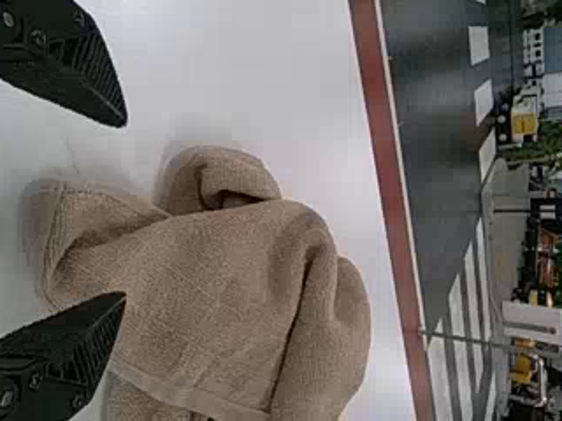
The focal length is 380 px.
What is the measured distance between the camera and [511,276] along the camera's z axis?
8.794m

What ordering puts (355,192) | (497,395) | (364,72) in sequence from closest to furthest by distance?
(355,192)
(364,72)
(497,395)

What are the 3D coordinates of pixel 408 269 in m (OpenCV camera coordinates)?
(1.061, 0.492, 3.206)

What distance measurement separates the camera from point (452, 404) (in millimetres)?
4387

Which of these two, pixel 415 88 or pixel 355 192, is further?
pixel 415 88

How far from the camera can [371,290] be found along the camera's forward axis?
0.569m

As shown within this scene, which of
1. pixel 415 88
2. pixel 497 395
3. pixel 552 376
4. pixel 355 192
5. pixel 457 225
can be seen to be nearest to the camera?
pixel 355 192

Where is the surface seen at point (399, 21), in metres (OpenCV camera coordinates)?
(0.979, -1.565, 3.150)

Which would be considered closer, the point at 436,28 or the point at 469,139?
the point at 436,28

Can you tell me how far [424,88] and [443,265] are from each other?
1890 mm

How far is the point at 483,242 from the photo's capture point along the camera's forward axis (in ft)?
20.320

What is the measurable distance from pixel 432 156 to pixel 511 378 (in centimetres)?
612.0

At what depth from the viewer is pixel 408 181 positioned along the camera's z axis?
3.250m

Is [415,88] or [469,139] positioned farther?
[469,139]

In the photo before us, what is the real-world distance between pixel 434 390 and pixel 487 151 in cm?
460.7

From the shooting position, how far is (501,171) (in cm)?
766.2

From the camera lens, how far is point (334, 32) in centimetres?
48.5

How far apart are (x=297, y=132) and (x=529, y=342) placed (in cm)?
881.5

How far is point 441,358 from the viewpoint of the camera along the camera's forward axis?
4039 millimetres

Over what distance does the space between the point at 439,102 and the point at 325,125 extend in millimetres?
4267

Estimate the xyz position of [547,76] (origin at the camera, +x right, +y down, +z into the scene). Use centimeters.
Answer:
(861.9, -436.3, 1243.1)

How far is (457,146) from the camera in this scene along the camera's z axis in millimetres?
4904

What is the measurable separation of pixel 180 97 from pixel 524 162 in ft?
28.853
